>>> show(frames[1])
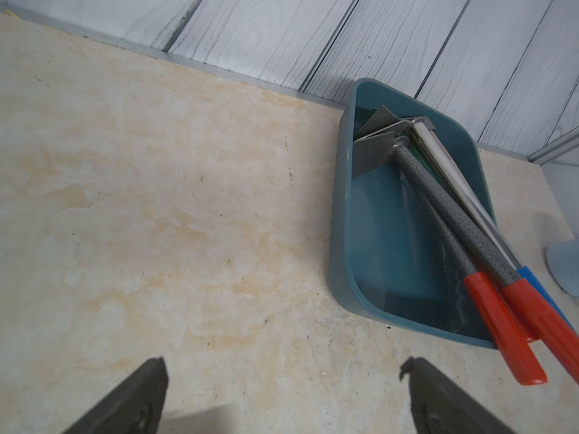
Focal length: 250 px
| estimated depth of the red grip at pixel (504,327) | 10.2 inches |
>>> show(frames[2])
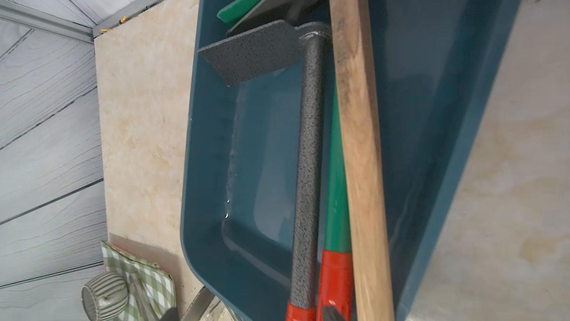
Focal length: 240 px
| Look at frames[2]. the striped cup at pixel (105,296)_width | 4.4 inches |
